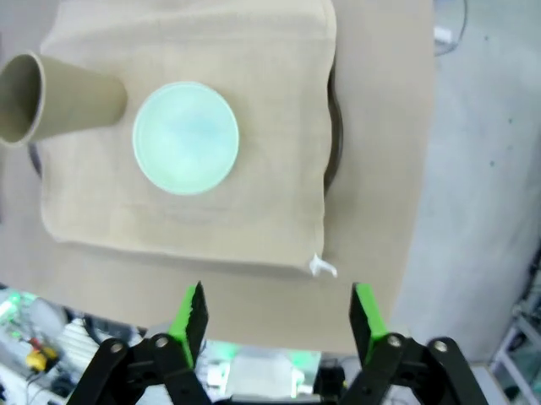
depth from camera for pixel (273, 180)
about 351 millimeters
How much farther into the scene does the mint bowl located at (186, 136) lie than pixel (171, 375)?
about 231 millimeters
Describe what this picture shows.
A robot gripper with black and green fingers is over a tan table holding a beige cloth, a pale green round dish and a beige cup, with a cluttered workspace beyond the table's edge.
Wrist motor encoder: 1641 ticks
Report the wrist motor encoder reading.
The wrist motor encoder reads 1641 ticks.
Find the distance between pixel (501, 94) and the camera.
about 1072 millimeters
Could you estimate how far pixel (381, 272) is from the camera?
about 382 millimeters
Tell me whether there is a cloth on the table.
Yes, there is.
